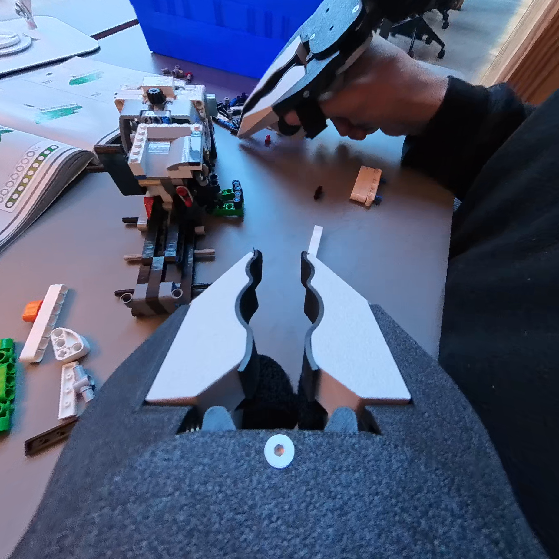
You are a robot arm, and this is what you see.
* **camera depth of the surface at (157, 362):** 7.3 centimeters
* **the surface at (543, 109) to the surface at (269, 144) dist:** 24.1 centimeters
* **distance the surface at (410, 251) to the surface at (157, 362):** 22.7 centimeters
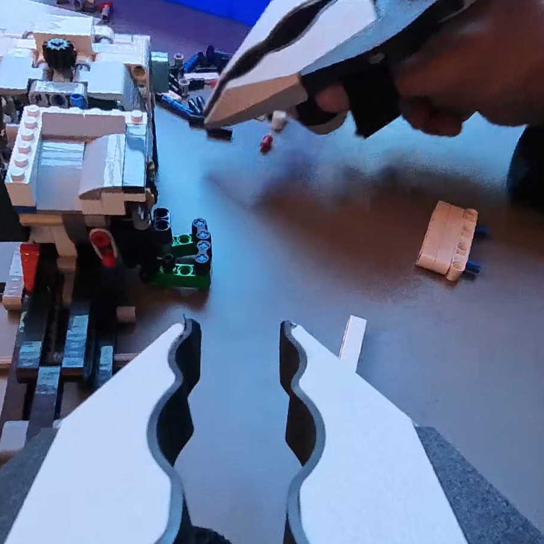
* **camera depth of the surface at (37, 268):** 20.2 centimeters
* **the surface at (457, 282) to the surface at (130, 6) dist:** 34.0 centimeters
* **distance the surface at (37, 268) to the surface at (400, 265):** 17.9 centimeters
